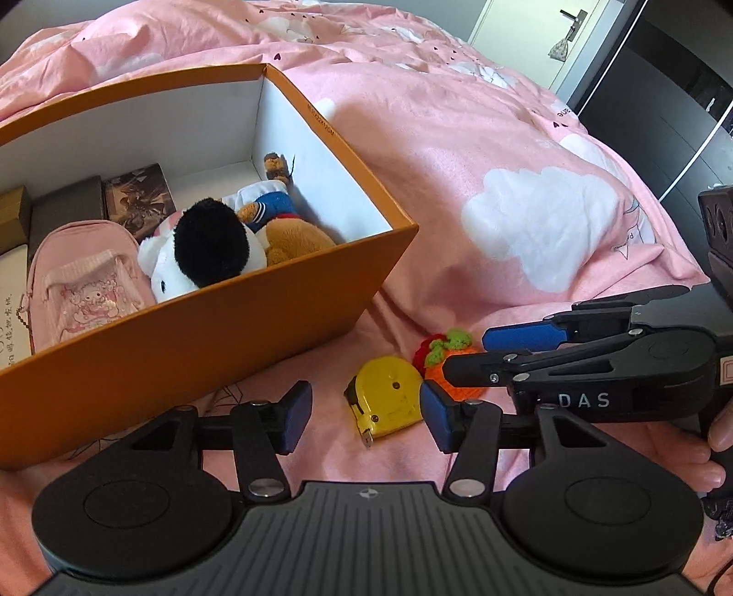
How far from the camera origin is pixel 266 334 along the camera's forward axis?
174mm

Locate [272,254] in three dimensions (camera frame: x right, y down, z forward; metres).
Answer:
(-0.056, -0.030, 0.196)

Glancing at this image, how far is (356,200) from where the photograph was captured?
204 mm

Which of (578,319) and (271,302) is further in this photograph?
(578,319)

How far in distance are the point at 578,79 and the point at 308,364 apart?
221.3cm

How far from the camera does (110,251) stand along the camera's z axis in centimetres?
15.9

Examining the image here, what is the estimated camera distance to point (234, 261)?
153mm

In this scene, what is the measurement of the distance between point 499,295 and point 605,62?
212.4cm

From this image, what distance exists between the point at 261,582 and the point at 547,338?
0.619ft

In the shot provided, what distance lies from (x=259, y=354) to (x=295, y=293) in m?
0.058

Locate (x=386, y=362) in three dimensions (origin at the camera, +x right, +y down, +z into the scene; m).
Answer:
(0.013, 0.038, 0.230)

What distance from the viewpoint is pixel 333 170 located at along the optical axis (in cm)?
21.3

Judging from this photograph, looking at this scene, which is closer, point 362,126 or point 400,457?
point 400,457

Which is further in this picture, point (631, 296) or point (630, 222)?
point (630, 222)

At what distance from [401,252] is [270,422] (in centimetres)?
11.8

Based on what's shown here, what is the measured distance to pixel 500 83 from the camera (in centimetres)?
71.7

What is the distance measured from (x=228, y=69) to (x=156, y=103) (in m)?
0.065

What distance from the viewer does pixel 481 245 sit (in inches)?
9.36

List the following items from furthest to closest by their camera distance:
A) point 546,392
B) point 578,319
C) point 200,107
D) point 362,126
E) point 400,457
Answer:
point 362,126 → point 200,107 → point 400,457 → point 578,319 → point 546,392

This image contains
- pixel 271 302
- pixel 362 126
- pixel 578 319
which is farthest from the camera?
pixel 362 126

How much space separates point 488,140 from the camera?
278 mm

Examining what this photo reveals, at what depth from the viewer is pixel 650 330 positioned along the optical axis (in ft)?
0.373

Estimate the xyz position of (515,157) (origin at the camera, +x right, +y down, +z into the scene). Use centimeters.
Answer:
(13.0, -13.1, 26.4)
